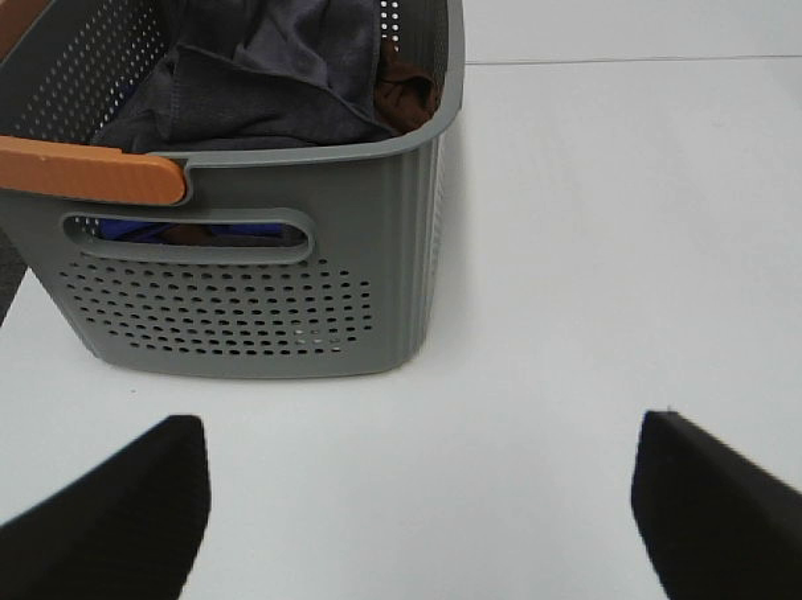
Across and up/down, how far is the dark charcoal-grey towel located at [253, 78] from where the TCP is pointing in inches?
4.3 inches to the left and 1.9 inches up to line up with the dark charcoal-grey towel.
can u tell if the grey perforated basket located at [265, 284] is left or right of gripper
From what I can see, left.
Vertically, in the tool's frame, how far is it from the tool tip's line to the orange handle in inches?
Shift 0.7 inches up to line up.
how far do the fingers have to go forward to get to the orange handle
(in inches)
Close to 7.1 inches.
